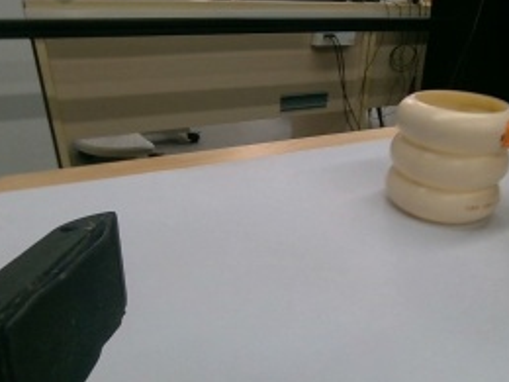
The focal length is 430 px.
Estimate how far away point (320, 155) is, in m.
0.514
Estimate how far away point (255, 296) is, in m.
0.282
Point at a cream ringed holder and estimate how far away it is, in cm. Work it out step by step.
Position in the image: (451, 159)
Opposite edges: (390, 145), (507, 168)
Size in the image = √((507 − 390)² + (168 − 145)²) = 119 px
True size ≈ 9.8 cm
Distance = focal length × true size ÷ size in the image = 430 × 9.8 ÷ 119 = 35.4 cm
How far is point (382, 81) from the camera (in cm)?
180.6
